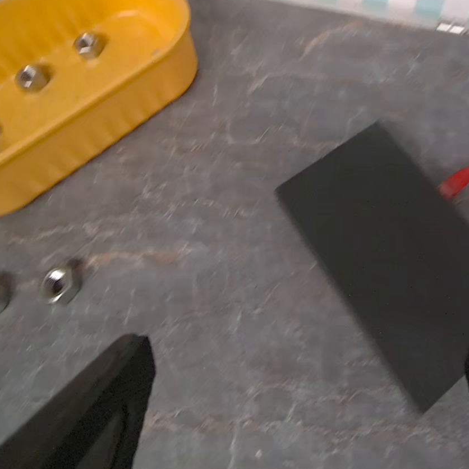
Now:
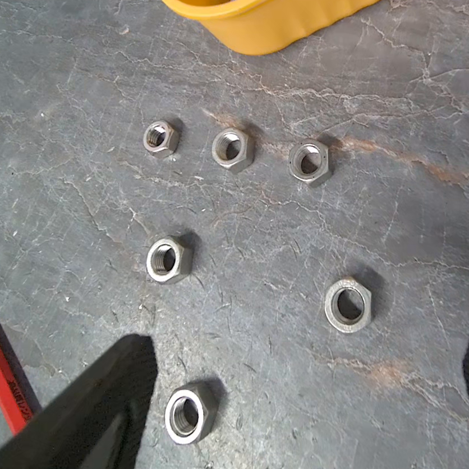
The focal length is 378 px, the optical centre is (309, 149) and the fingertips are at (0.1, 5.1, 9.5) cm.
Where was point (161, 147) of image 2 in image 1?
out of view
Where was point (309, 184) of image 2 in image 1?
[59, 304]
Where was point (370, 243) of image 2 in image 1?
[115, 329]
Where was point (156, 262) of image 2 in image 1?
out of view
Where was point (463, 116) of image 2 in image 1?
[172, 213]
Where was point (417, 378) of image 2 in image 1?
[160, 416]
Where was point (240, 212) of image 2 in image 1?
out of view
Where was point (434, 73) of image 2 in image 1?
[150, 189]
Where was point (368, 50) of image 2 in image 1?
[102, 186]
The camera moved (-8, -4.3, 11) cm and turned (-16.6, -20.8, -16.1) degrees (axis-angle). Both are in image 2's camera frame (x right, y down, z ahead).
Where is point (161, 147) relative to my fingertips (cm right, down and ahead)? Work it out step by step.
Same point in image 1: out of view, so can't triangulate
Depth ≈ 25.2 cm
Right of the camera = (x - centre x) · depth / focal length = (161 - 309) · 25.2 / 378 = -9.9 cm
Down from the camera = (y - centre y) · depth / focal length = (147 - 149) · 25.2 / 378 = -0.1 cm
Offset = (right, down, depth) - fingertips = (-9.9, -0.1, 25.2) - (0.1, 5.1, 9.5) = (-10.0, -5.2, 15.7) cm
Between the fingers? no
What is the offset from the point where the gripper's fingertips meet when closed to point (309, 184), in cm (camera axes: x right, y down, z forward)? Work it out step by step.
Same point in image 1: (59, 304)
Lens distortion: small
Corrected for the turn = (59, 304) rotated by (16.6, 20.8, 16.1) degrees = (218, 131)
Disparity in x = 218 - 309 = -91 px
Pixels from centre = 218 - 309 = -91 px
Depth = (focal length · move right - pixels from centre · move ahead) / disparity = (378 · (-8) - (-91) · 11) / (-91) = (-3024 - (-1001)) / (-91) = -2023 / (-91) = 22.2 cm
Right of the camera = (x - centre x) · depth / focal length = (309 - 309) · 22.2 / 378 = 0.0 cm
Down from the camera = (y - centre y) · depth / focal length = (184 - 149) · 22.2 / 378 = 2.1 cm
Offset = (right, down, depth) - fingertips = (0.0, 2.1, 22.2) - (0.1, 5.1, 9.5) = (-0.1, -3.0, 12.7) cm
Between the fingers? no
